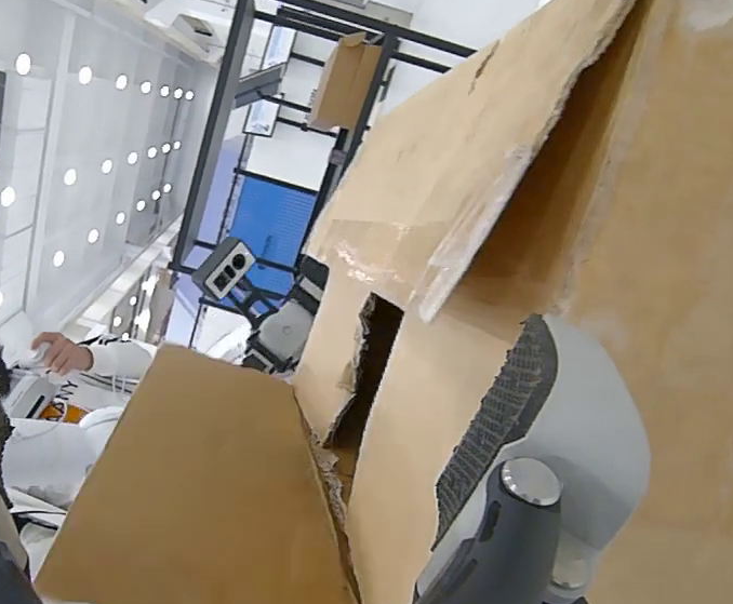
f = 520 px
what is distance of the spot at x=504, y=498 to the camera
0.078 m.
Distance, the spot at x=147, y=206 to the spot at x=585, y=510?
6.761 m.
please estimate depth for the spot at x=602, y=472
0.085 m.
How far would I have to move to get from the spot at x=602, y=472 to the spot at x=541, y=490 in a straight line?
0.012 m.
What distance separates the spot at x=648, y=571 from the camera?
0.172 m.
